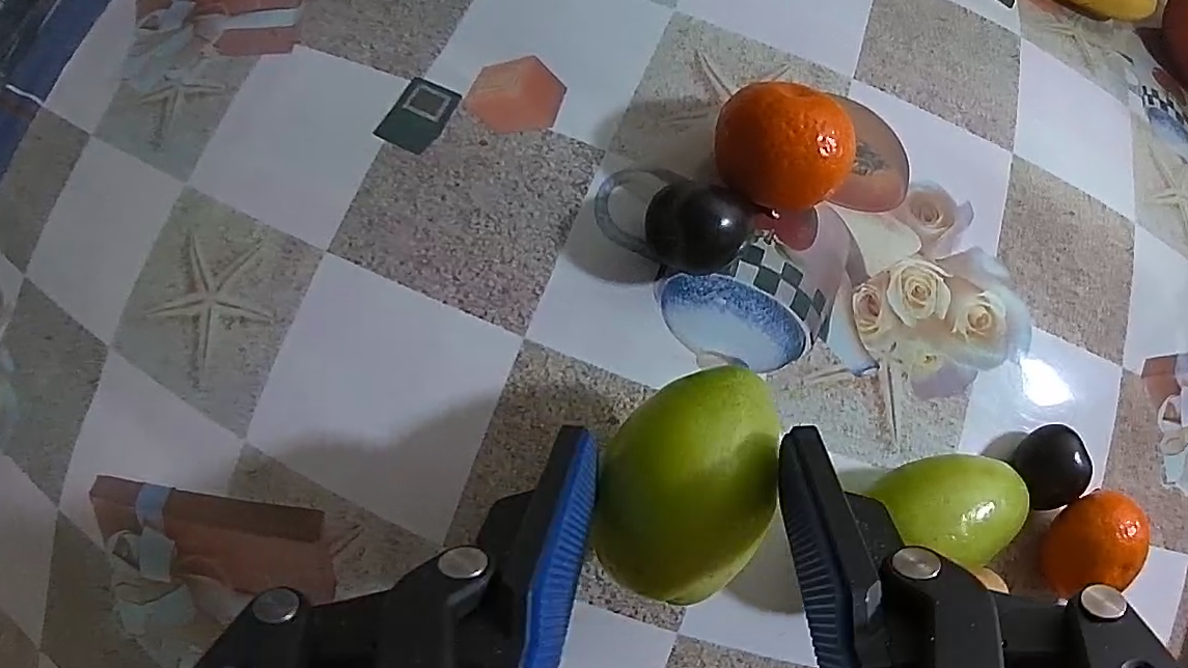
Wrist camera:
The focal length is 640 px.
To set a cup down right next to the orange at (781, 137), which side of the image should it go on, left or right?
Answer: right
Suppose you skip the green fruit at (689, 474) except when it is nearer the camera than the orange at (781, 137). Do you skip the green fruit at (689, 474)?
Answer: no
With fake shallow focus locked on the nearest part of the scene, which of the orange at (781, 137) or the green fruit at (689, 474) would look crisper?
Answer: the green fruit
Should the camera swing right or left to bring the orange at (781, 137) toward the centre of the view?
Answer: right
